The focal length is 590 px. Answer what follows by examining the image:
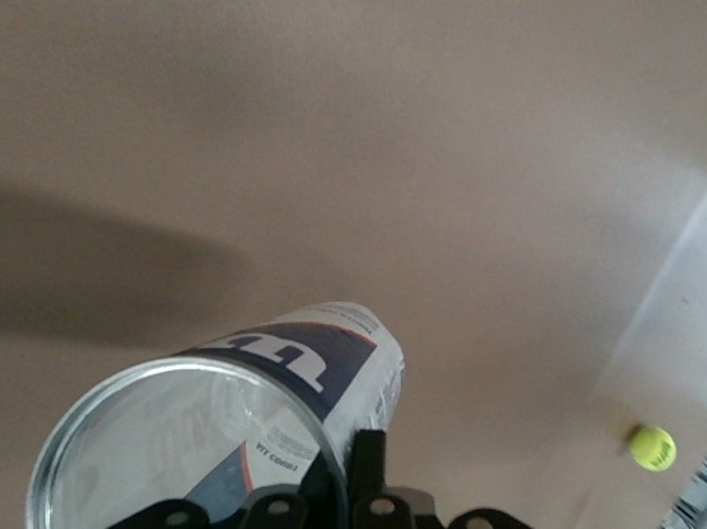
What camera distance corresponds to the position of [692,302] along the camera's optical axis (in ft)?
2.84

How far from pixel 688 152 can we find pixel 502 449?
16.20 inches

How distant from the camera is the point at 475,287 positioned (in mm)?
521

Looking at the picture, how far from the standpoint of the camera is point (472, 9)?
377mm

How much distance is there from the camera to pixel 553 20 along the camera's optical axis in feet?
1.39

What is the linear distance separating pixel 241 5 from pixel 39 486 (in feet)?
0.78

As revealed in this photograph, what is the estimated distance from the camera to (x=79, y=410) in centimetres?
15.3

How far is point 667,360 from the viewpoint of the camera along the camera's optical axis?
0.92 metres

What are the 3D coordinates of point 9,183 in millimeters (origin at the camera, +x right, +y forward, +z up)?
(-157, 276, 37)

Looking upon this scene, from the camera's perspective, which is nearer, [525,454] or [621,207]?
[621,207]

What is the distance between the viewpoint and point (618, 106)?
0.52m

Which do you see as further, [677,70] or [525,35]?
[677,70]

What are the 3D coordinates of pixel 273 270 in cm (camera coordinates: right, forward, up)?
(-5.1, 38.5, -0.4)

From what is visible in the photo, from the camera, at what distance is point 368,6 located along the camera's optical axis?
0.34 meters

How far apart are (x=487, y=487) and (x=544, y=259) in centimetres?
33.6

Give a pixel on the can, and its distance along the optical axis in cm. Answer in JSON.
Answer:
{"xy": [225, 430], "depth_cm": 20.8}

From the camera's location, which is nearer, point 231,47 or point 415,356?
point 231,47

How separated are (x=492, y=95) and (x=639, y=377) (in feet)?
2.10
